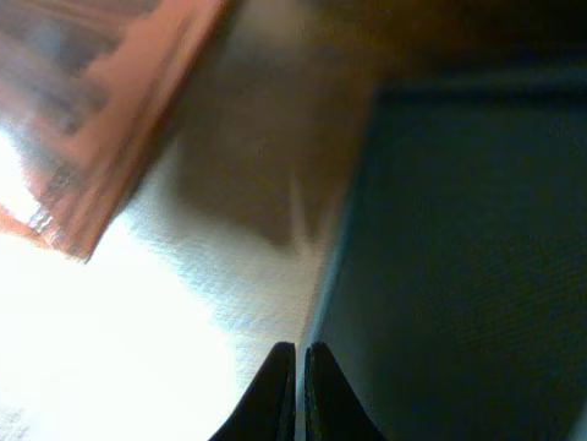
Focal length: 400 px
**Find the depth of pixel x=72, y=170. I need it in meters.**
around 0.075 meters

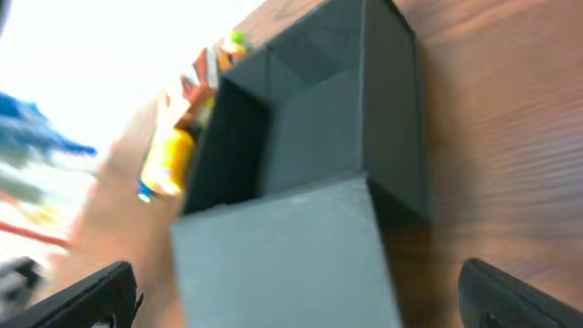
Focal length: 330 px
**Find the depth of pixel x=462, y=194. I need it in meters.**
around 0.210 meters

